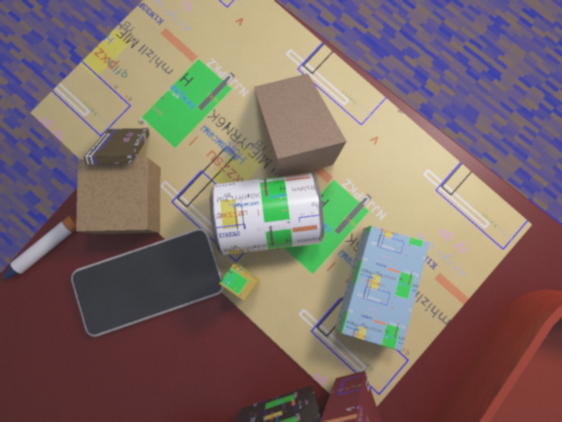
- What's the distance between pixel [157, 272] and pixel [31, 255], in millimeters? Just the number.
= 138
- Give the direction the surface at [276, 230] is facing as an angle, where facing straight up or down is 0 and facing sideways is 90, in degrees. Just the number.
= 34
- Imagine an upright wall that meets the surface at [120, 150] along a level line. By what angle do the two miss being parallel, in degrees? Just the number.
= 38
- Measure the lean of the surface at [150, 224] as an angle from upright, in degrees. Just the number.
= 2
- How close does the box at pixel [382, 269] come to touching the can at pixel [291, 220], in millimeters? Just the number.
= 42
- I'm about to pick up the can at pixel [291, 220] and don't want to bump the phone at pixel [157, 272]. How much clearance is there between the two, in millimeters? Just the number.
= 12
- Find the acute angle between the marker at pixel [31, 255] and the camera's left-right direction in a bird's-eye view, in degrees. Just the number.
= 40
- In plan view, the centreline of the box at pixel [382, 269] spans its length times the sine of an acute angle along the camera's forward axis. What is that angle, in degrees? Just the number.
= 73
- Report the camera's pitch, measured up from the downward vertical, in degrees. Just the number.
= 6
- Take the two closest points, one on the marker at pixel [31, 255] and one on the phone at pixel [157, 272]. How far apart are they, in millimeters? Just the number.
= 36
